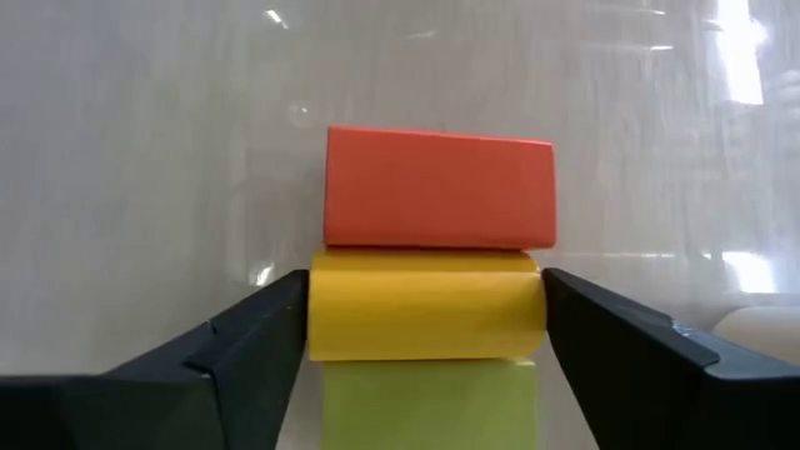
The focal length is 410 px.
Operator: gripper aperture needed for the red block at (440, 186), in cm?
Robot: about 2.8 cm
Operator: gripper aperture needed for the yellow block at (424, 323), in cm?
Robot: about 2.6 cm
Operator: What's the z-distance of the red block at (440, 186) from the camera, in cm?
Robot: about 9.9 cm
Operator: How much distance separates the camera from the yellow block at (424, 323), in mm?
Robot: about 96 mm
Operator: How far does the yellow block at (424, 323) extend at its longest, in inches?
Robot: about 2.2 in
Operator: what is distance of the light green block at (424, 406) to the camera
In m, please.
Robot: about 0.102 m
